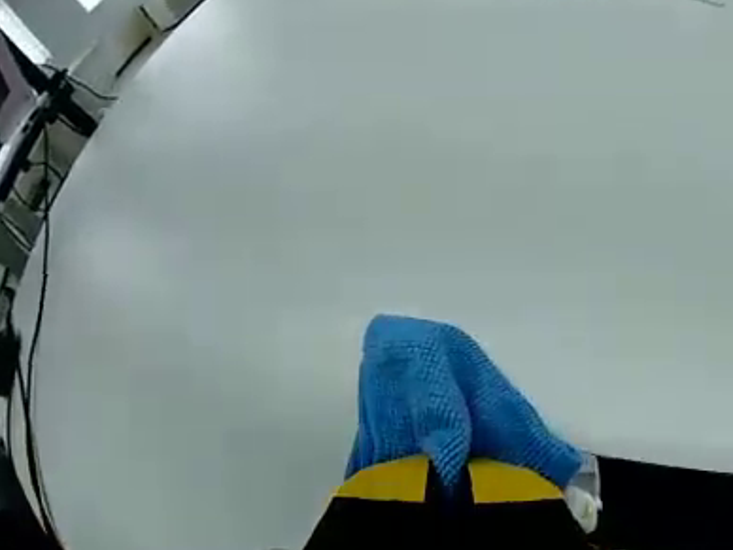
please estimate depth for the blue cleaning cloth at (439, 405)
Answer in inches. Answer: 4.2
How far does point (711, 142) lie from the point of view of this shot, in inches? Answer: 5.2
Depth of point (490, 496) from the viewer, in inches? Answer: 3.1
